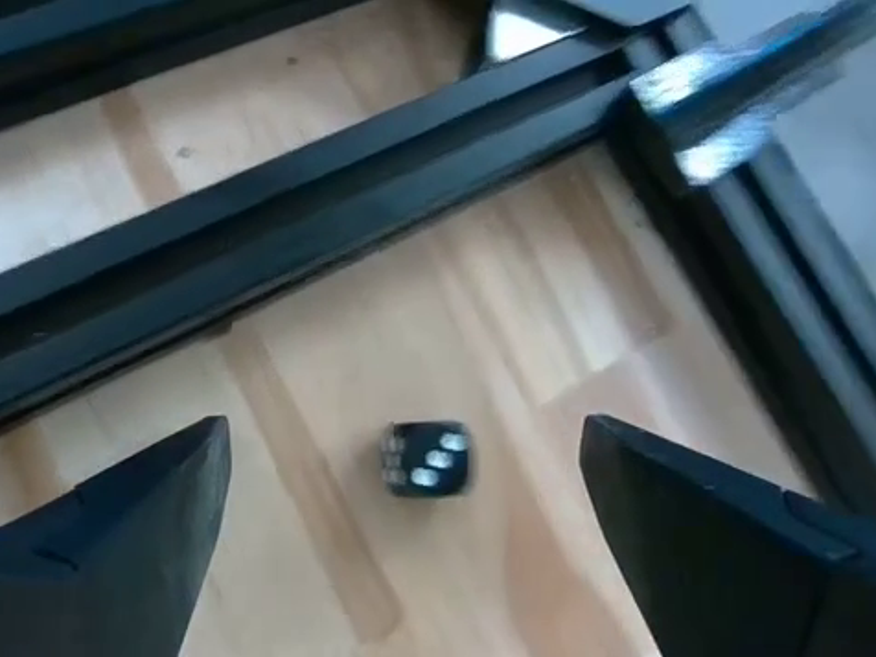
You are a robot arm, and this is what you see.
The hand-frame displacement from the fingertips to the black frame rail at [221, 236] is 3 cm left, 4 cm up and 1 cm forward.
